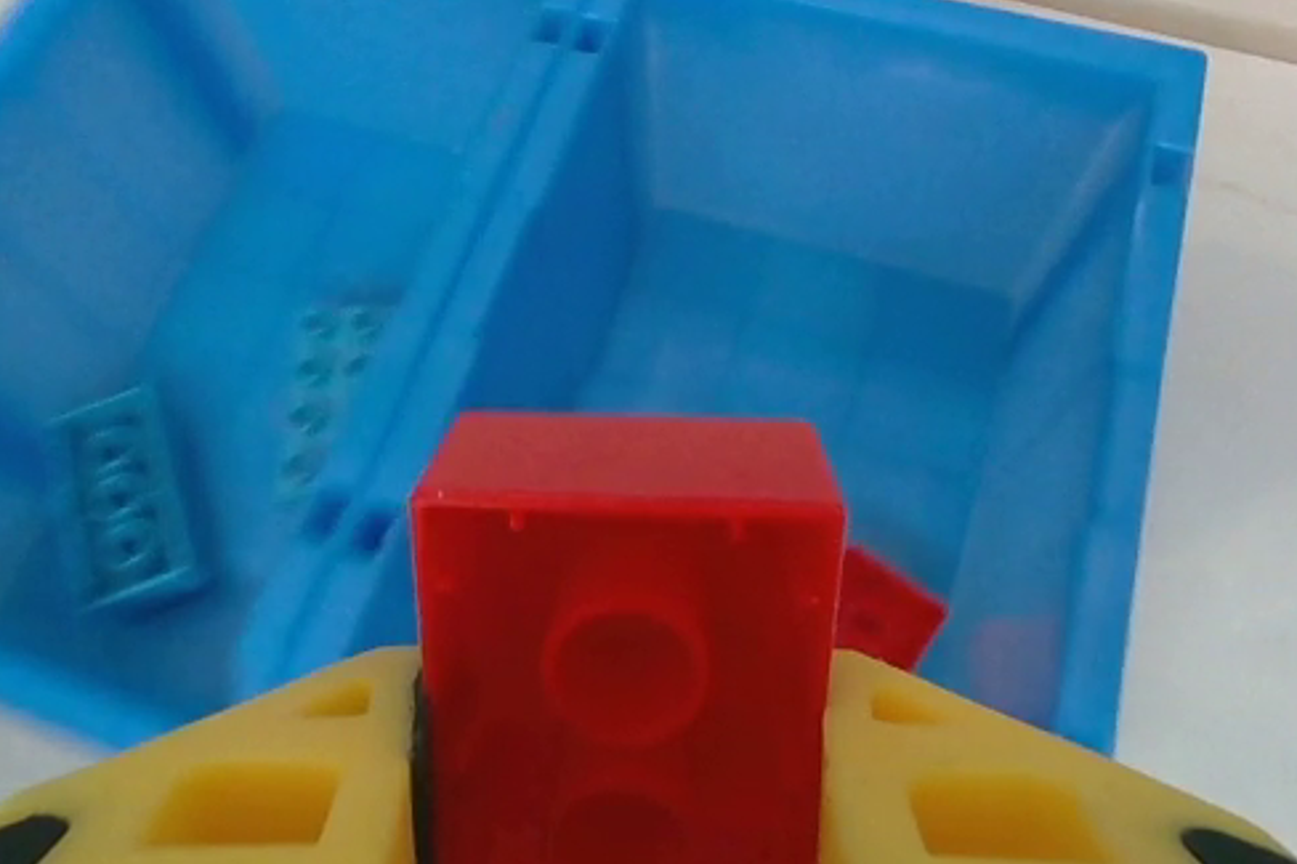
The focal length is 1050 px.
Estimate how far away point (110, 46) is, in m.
0.307
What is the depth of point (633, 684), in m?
0.071
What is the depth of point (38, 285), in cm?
30.0
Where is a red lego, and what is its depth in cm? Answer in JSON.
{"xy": [628, 575], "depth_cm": 7.0}
